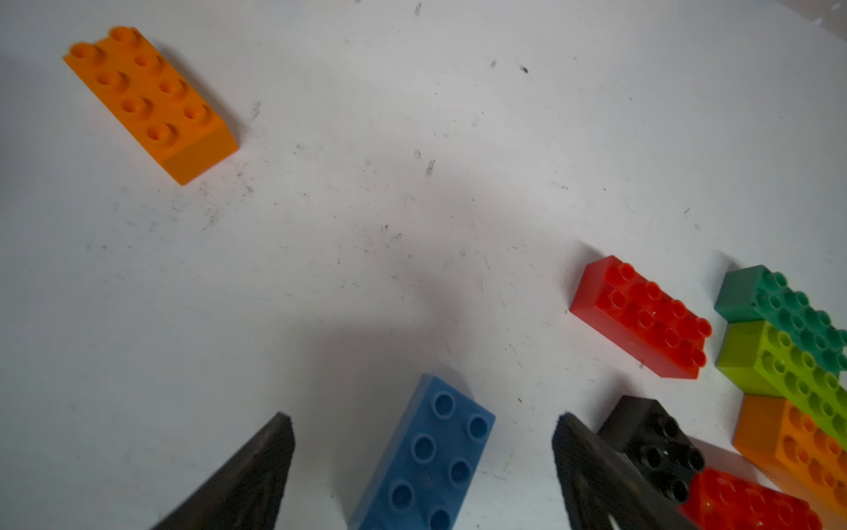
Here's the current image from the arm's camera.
How wide is the orange brick at (136,83), for grasping purposes?

0.030 m.

